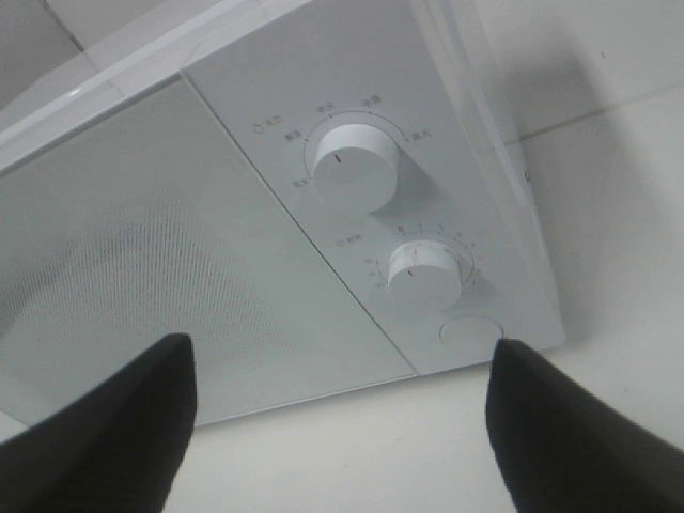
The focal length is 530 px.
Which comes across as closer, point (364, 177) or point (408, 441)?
point (364, 177)

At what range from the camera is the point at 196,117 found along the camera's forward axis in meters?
0.232

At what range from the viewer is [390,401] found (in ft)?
1.154

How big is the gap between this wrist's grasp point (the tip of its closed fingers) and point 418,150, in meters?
0.135

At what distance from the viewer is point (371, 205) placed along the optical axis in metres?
0.234

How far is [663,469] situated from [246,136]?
19.8 centimetres

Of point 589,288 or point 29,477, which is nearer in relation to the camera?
point 29,477

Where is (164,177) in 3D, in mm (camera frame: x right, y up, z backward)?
(-85, 28, -254)

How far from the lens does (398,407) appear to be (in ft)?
1.133

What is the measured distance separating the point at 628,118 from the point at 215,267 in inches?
14.07

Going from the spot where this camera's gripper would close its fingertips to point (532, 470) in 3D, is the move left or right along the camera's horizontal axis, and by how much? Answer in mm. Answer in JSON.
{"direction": "right", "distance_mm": 35}

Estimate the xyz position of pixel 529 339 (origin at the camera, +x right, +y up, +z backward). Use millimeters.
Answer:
(105, -57, -303)

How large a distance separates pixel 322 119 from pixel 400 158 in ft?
0.125

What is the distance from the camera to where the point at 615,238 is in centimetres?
36.1

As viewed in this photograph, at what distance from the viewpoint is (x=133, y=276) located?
300mm

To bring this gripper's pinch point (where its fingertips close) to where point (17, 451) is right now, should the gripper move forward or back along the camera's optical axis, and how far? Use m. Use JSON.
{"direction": "back", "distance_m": 0.053}

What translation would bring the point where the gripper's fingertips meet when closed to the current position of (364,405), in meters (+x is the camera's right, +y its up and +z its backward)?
(0.014, -0.082, -0.240)

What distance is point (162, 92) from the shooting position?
0.225 metres

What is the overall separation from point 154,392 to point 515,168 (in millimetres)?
305

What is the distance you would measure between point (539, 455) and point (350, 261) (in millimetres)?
184

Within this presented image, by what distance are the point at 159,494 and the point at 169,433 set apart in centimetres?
1.1

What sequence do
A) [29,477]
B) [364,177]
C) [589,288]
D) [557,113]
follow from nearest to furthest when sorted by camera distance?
[29,477], [364,177], [589,288], [557,113]

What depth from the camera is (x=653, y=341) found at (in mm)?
296

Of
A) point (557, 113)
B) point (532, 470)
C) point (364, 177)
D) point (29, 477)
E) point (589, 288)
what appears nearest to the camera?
point (29, 477)

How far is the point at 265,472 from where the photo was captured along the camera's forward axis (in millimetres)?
367

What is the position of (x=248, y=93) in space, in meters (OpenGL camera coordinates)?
(-0.039, 0.060, -0.222)

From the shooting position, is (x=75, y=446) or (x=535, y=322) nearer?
(x=75, y=446)
